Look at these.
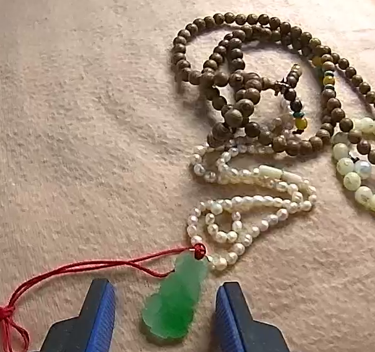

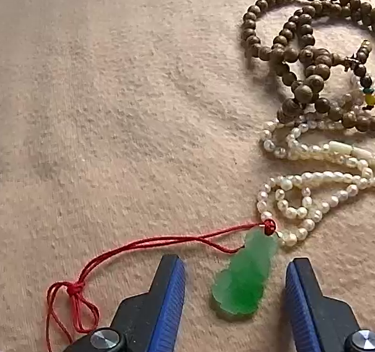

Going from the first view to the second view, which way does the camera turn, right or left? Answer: Left.
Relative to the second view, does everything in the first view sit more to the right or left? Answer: Left.
